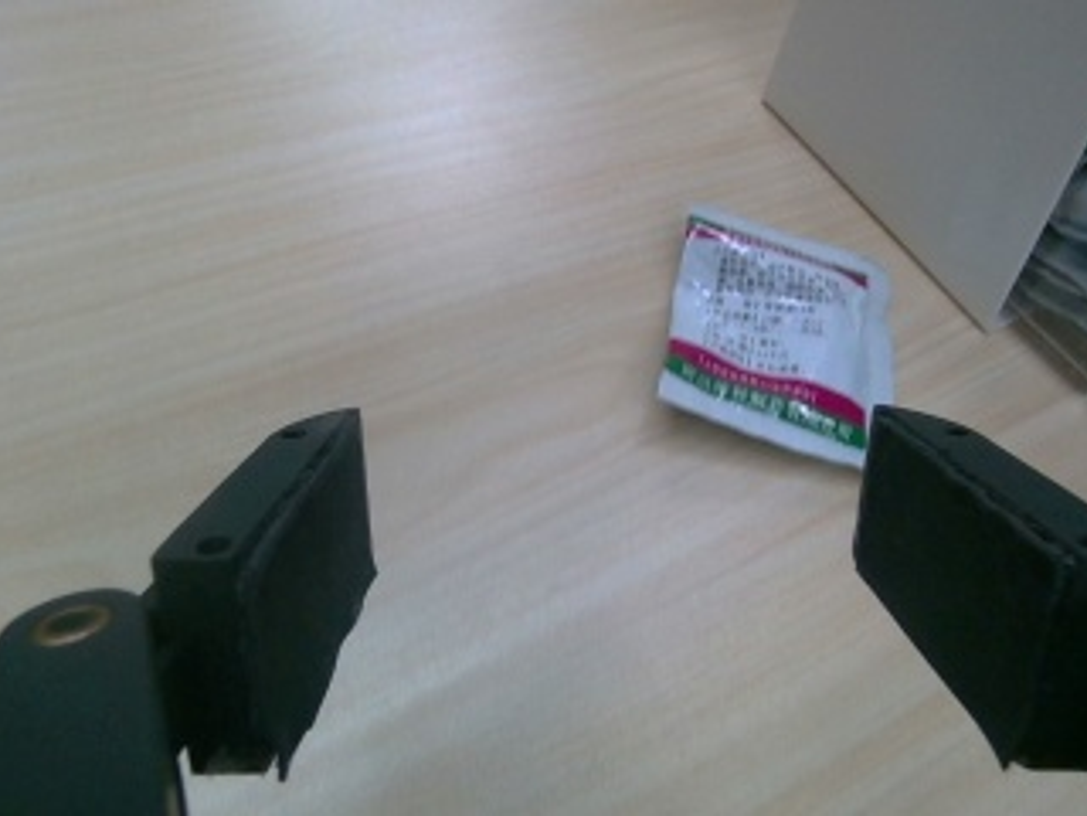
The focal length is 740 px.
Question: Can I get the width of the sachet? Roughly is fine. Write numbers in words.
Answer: Sixty-eight millimetres.

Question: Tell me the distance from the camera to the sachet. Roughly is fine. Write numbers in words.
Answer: Two hundred seven millimetres.

